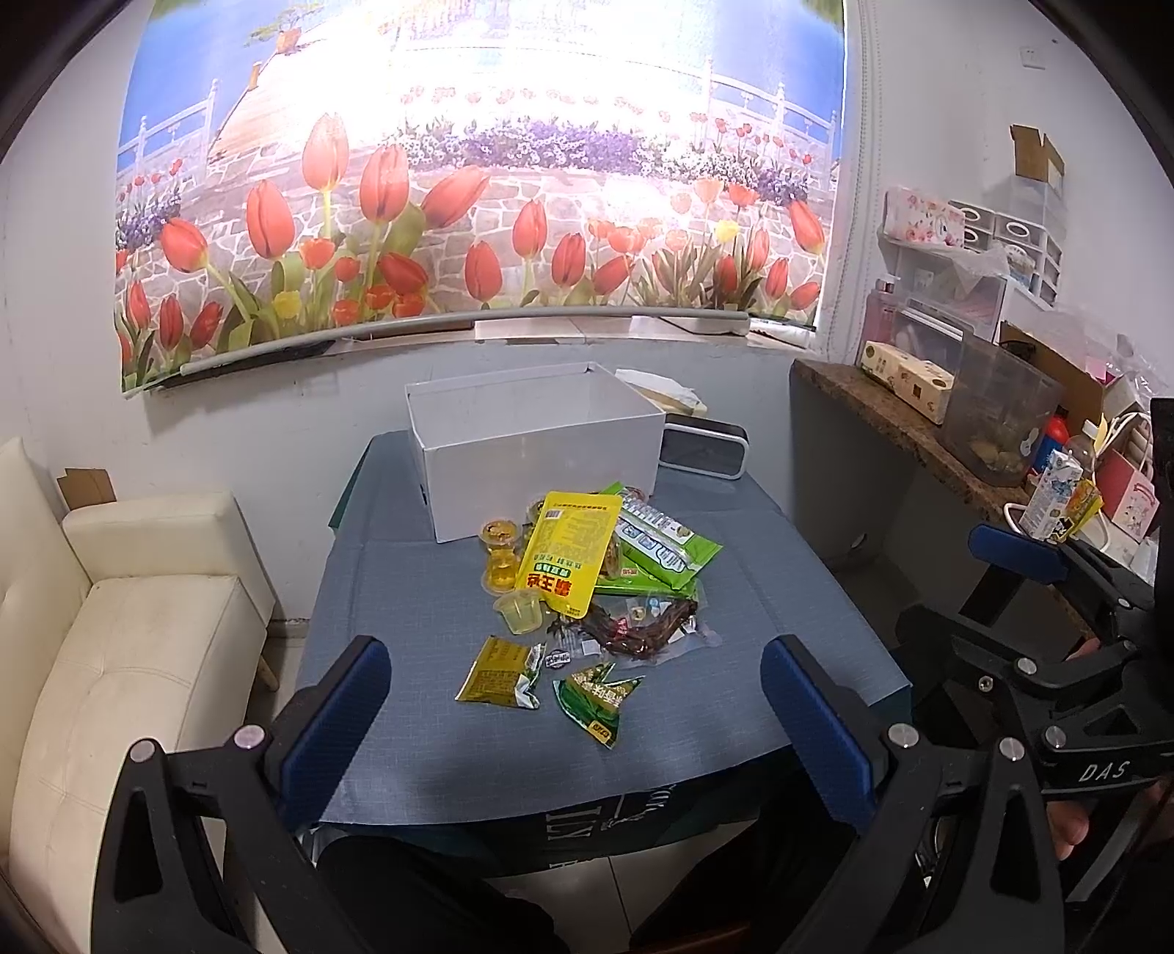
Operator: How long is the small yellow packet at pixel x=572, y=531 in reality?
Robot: 119 millimeters
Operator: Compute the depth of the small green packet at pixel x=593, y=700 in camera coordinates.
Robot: 314 millimeters
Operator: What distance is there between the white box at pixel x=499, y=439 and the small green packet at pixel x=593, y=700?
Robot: 267 millimeters
